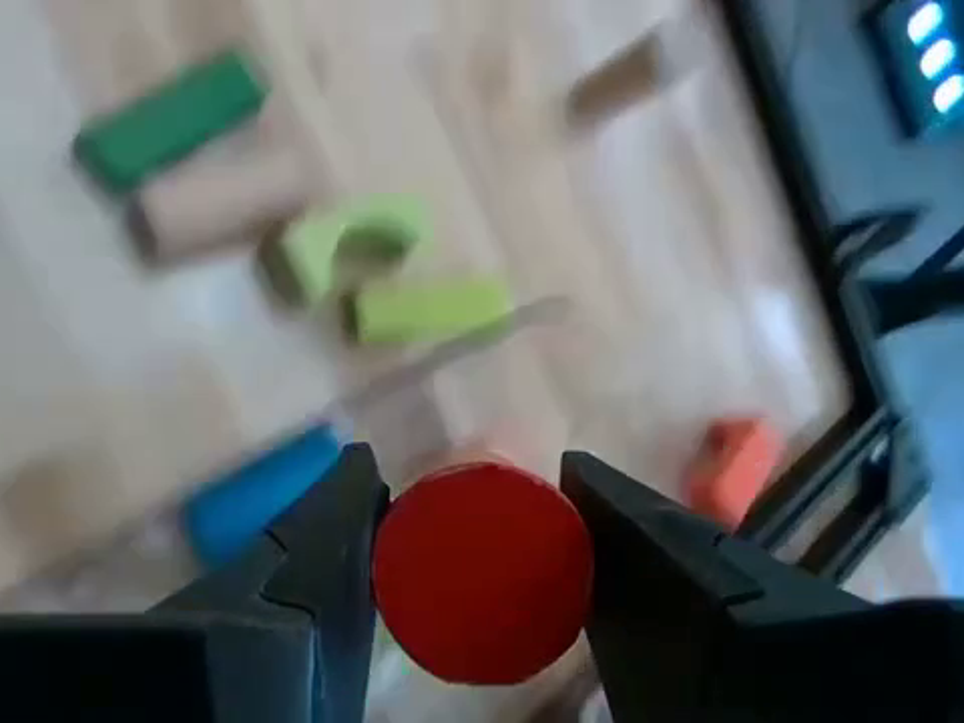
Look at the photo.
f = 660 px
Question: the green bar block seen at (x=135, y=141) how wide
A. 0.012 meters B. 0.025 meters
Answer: B

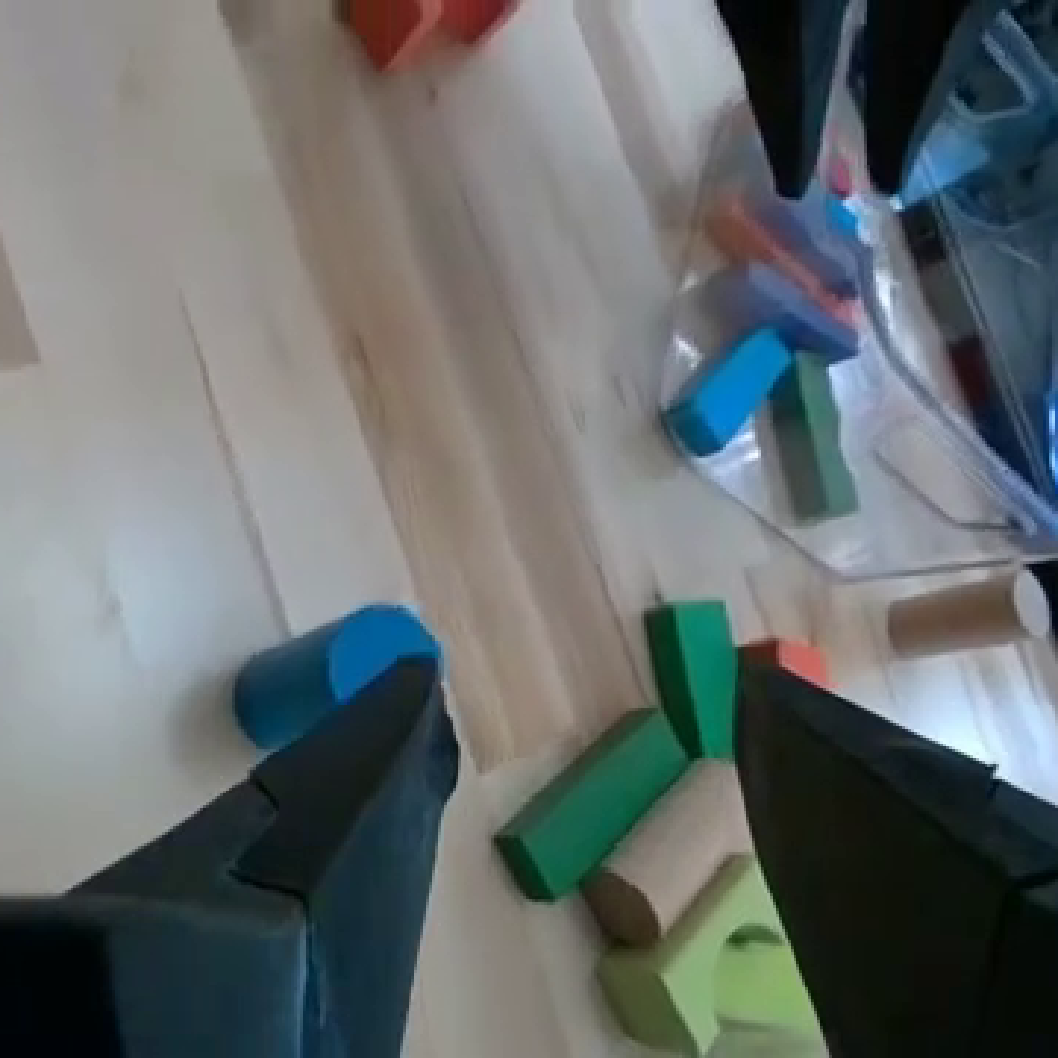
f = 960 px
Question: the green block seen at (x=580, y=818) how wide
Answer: 0.027 meters.

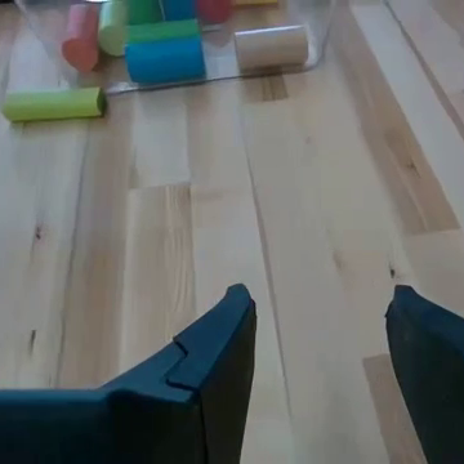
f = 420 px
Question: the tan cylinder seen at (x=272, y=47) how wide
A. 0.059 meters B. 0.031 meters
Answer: B

